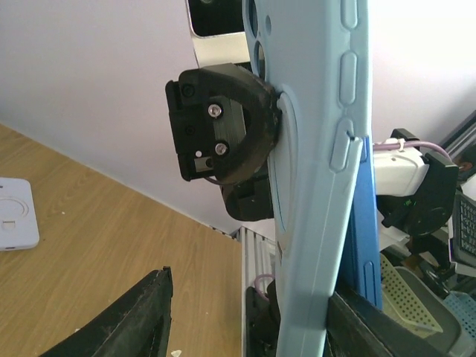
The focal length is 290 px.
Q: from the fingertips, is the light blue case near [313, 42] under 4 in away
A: Yes.
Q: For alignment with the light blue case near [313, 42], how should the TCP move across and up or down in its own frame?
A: 0.7 in to the right; 2.8 in up.
